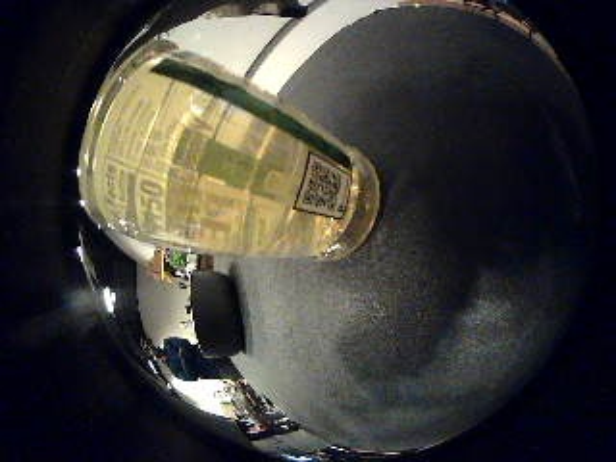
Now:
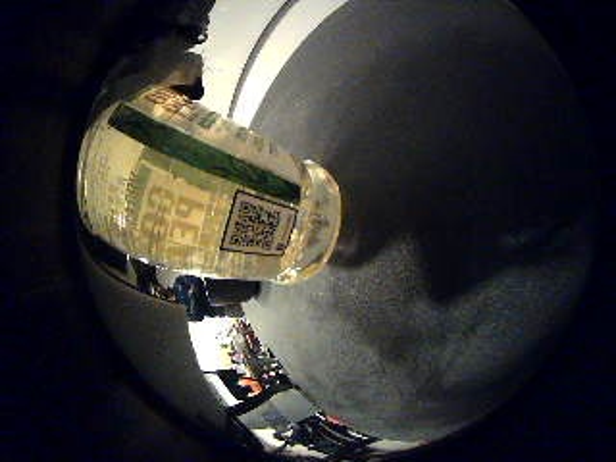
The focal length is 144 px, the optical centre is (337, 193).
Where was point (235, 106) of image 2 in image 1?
hidden
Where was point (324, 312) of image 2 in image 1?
[288, 356]
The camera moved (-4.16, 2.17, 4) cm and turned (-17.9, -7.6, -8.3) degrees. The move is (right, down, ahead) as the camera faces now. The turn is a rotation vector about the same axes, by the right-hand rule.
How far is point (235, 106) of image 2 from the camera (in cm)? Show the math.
In image 1: hidden, so can't triangulate
Depth ≈ 61.2 cm
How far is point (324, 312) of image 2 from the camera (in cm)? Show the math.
In image 1: (288, 356)
Lens distortion: too large to triangulate
Depth ≈ 8.9 cm
